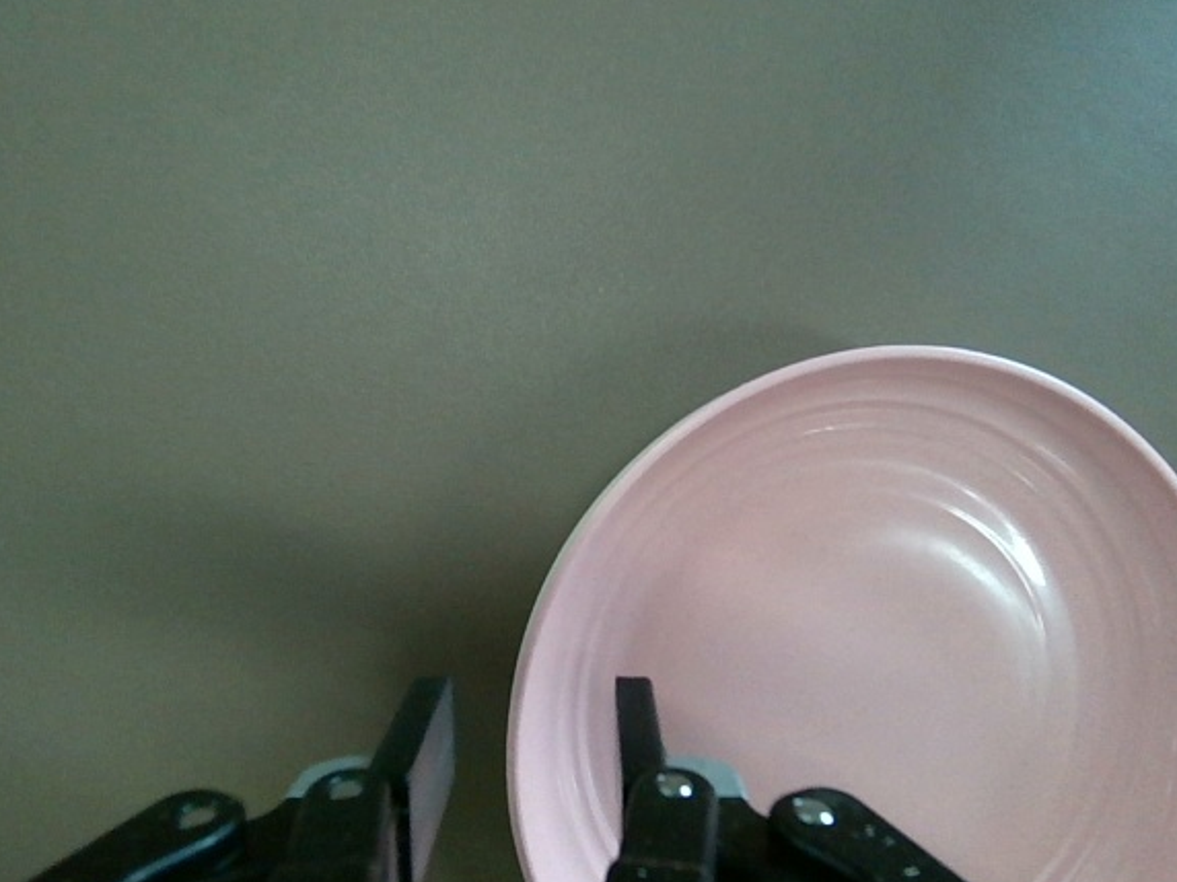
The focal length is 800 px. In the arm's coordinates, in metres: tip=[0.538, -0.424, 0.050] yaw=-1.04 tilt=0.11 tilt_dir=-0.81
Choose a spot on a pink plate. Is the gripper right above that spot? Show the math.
Pink plate: at (904, 640)
Going straight down, the gripper lands at: (525, 667)
Offset right in the picture ≈ 0.103 m
Offset up in the picture ≈ -0.004 m
Picture right, in the arm's axes = (cos(yaw), sin(yaw)) = (cos(-1.04), sin(-1.04)) = (0.506, -0.862)
Picture up, in the arm's axes = (-sin(yaw), cos(yaw)) = (0.862, 0.506)
Move = offset right × picture right + offset up × picture up = 0.103 × (0.506, -0.862) + (-0.004) × (0.862, 0.506) = (0.049, -0.091) m
New position = tip + move = (0.538, -0.424) + (0.049, -0.091) = (0.587, -0.515) m
Distance to move = √(0.049² + (-0.091)²) = 0.103 m
Lined up (within 0.02 m)? 0.103 ≥ 0.02, so no
